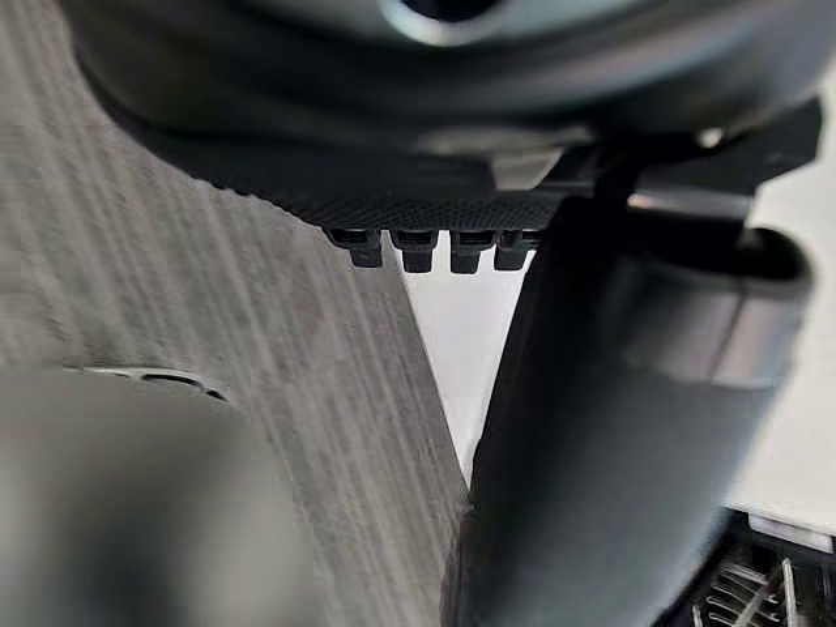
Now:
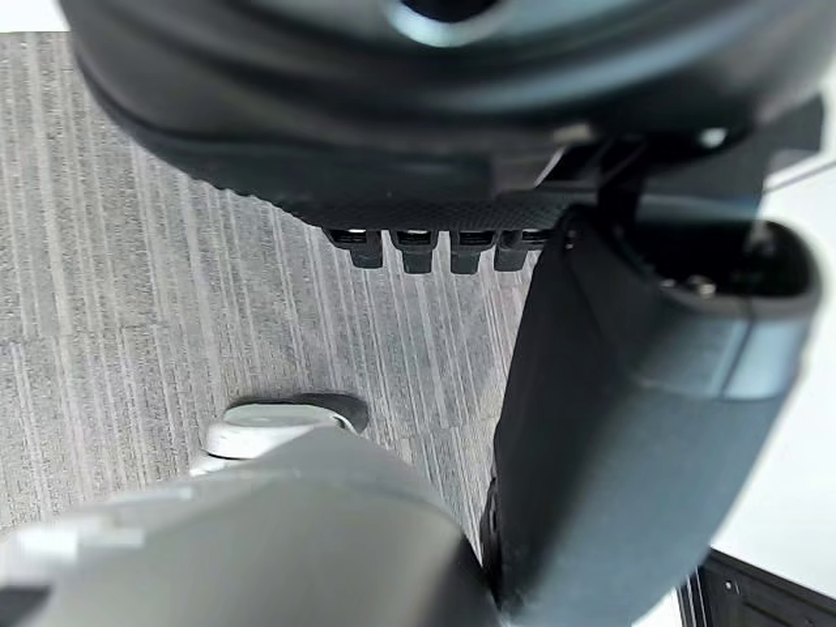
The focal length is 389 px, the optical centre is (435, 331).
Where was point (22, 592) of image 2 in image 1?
out of view
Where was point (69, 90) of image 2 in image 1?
out of view
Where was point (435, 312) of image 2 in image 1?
[246, 263]
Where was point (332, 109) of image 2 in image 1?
on the gripper
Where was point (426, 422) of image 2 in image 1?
[255, 382]
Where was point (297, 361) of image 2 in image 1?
[68, 338]
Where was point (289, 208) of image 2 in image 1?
on the gripper
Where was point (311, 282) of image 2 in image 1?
[68, 240]
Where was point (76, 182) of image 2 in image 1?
out of view
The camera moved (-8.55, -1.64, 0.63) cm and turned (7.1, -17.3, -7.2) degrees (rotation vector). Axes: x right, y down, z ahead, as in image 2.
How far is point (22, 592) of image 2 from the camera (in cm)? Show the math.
In image 1: out of view, so can't triangulate
Depth by eye ≈ 11.6 cm
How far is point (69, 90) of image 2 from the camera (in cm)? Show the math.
In image 1: out of view, so can't triangulate
Depth by eye ≈ 52.4 cm
